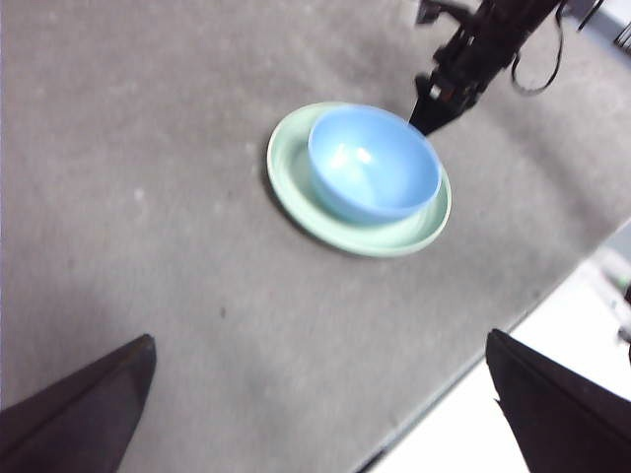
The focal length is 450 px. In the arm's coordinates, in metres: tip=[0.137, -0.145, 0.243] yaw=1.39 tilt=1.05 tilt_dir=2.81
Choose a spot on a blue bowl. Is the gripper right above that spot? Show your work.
Blue bowl: at (376, 167)
Spot straight below the gripper: below the picture
Offset right in the picture ≈ 0.114 m
Offset up in the picture ≈ 0.322 m
Picture right, in the arm's axes = (cos(yaw), sin(yaw)) = (cos(1.39), sin(1.39)) = (0.180, 0.984)
Picture up, in the arm's axes = (-sin(yaw), cos(yaw)) = (-0.984, 0.180)
Move = offset right × picture right + offset up × picture up = 0.114 × (0.180, 0.984) + 0.322 × (-0.984, 0.180) = (-0.296, 0.170) m
Target = tip + move = (0.137, -0.145) + (-0.296, 0.170) = (-0.159, 0.025) m
Distance to move = √((-0.296)² + 0.170²) = 0.341 m
Lined up (within 0.02 m)? 0.341 ≥ 0.02, so no
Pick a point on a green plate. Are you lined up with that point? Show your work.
Green plate: at (404, 236)
Spot straight below the gripper: below the picture
Offset right in the picture ≈ 0.142 m
Offset up in the picture ≈ 0.235 m
Picture right, in the arm's axes = (cos(yaw), sin(yaw)) = (cos(1.39), sin(1.39)) = (0.180, 0.984)
Picture up, in the arm's axes = (-sin(yaw), cos(yaw)) = (-0.984, 0.180)
Move = offset right × picture right + offset up × picture up = 0.142 × (0.180, 0.984) + 0.235 × (-0.984, 0.180) = (-0.206, 0.182) m
Target = tip + move = (0.137, -0.145) + (-0.206, 0.182) = (-0.069, 0.037) m
Distance to move = √((-0.206)² + 0.182²) = 0.275 m
Lined up (within 0.02 m)? 0.275 ≥ 0.02, so no
